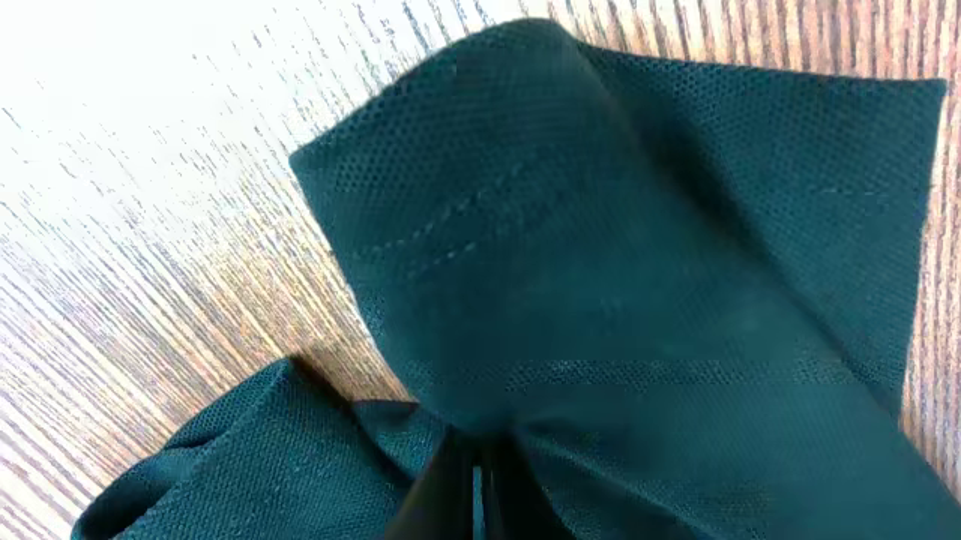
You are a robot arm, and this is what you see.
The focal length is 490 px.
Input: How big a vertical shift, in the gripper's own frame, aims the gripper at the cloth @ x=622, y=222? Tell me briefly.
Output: Should be 4.4 cm up.
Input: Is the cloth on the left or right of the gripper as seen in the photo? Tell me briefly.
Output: Right.
